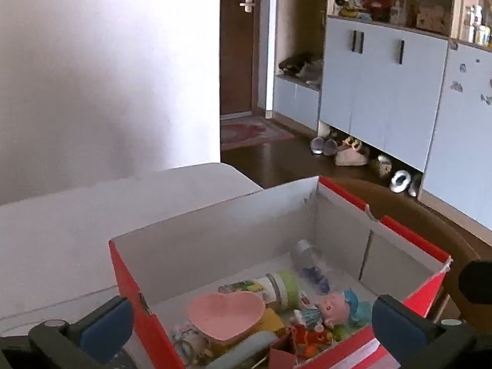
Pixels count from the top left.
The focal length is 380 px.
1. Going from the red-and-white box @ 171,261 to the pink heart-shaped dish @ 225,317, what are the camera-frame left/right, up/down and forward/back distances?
6.3cm right, then 4.6cm down, then 6.2cm back
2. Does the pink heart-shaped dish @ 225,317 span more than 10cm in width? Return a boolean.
false
